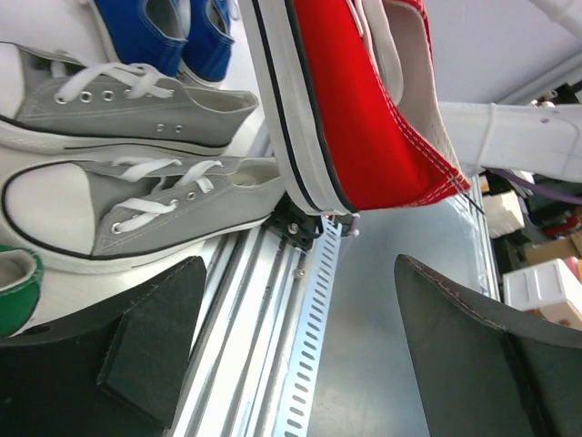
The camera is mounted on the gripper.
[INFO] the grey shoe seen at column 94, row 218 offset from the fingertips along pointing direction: 80 mm
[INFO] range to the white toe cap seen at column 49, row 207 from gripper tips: 189 mm
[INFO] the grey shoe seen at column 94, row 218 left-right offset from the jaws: 146 mm to the left
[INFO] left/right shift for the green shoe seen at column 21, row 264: 144 mm to the left
